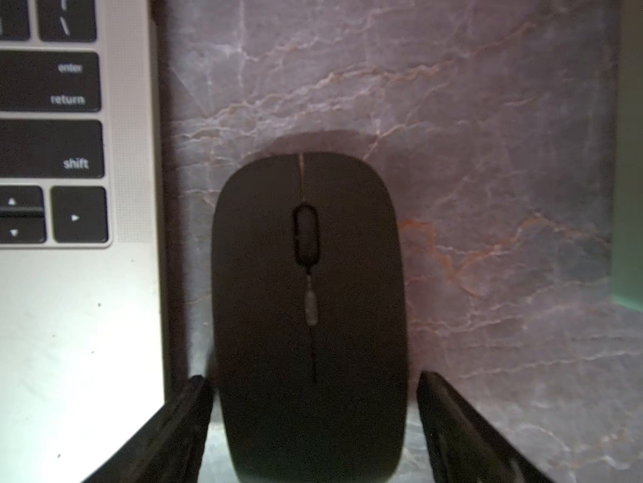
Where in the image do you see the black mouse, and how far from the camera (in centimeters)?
(307, 272), 8.0 centimeters

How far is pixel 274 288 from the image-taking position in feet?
0.26

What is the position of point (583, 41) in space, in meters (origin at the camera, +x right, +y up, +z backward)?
(0.092, 0.065, -0.097)

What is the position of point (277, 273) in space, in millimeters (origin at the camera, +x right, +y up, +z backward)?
(-13, -9, -79)

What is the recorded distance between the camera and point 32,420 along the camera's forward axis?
0.09 m

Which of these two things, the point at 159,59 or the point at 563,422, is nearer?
the point at 159,59

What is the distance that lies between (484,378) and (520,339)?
0.064ft

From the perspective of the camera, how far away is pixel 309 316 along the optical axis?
8.0 cm

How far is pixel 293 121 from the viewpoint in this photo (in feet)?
0.30

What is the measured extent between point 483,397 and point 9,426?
0.17 m

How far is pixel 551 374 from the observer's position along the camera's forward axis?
10.9 centimetres

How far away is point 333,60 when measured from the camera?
9.1 cm

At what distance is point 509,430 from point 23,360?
0.18 meters

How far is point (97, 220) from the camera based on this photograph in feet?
0.28

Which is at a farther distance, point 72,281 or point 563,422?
point 563,422

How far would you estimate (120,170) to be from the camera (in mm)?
85

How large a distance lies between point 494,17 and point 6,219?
0.17 meters
